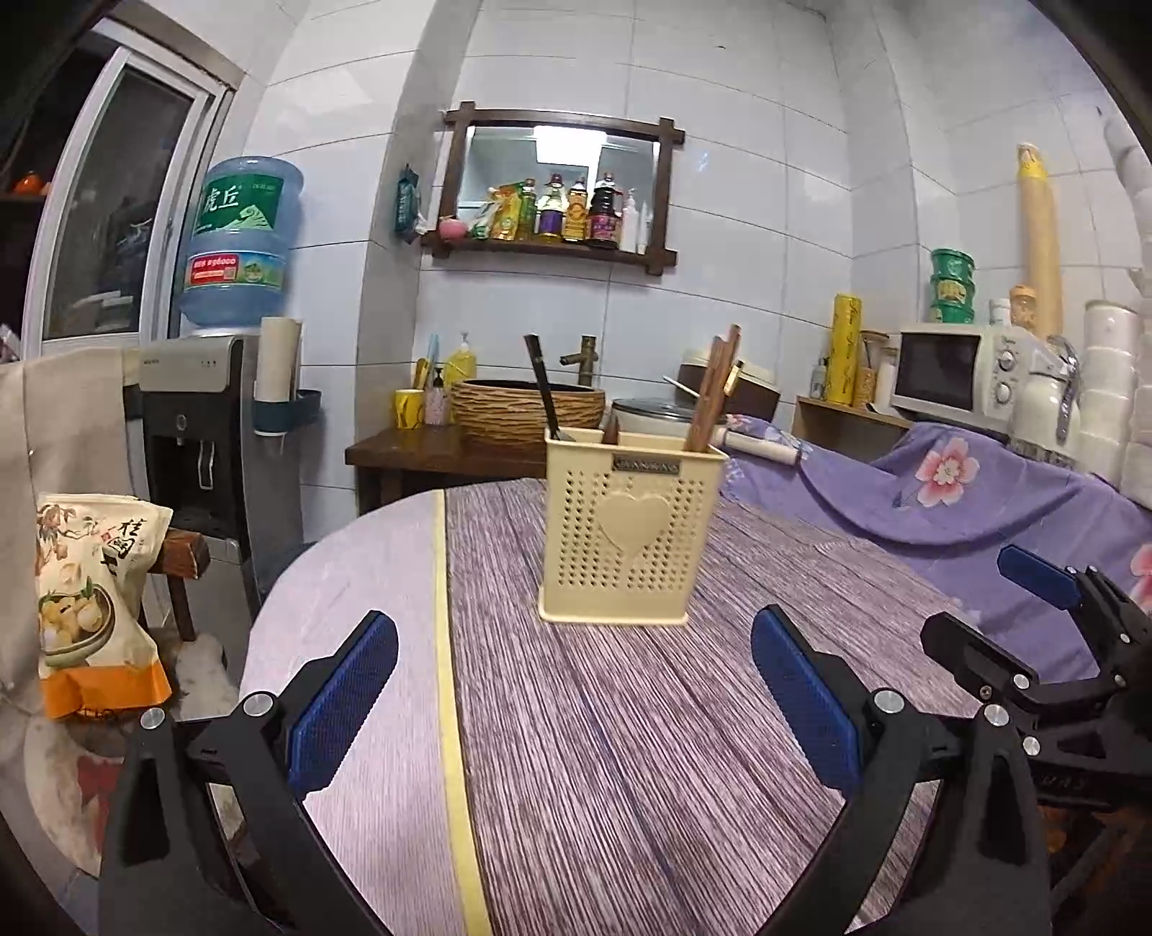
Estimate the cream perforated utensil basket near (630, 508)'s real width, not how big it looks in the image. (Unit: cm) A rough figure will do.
Something like 13cm.
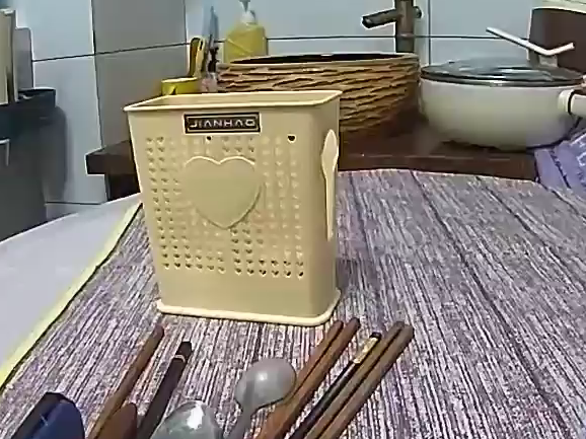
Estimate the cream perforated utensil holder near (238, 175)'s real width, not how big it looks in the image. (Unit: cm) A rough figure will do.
Something like 14cm.
